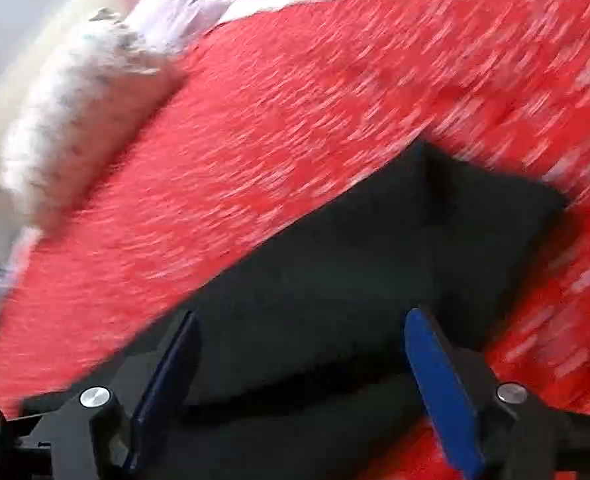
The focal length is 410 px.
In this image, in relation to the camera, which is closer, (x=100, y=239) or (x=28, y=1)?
(x=100, y=239)

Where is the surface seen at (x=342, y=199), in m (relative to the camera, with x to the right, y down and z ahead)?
(0.029, -0.025, 0.249)

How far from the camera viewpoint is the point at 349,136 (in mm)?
345

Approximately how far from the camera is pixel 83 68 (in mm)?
956

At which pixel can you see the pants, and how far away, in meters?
(371,231), 0.222 meters

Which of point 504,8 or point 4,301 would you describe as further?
point 4,301

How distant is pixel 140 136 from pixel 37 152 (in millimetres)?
345

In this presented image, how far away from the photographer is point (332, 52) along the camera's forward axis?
18.33 inches

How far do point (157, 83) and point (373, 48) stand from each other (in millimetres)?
806

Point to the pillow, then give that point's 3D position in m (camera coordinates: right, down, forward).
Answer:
(85,97), at (-0.582, -0.382, 0.972)

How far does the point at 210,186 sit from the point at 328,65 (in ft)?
0.662

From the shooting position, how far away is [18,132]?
1.064 metres

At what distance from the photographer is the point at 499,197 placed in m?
0.177

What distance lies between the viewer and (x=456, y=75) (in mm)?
277

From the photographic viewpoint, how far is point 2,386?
0.673 meters

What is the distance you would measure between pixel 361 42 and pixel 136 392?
1.458 feet

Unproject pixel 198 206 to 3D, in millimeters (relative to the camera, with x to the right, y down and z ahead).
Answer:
(-112, -38, 464)

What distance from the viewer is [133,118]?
103.8cm

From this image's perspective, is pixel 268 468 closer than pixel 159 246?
Yes
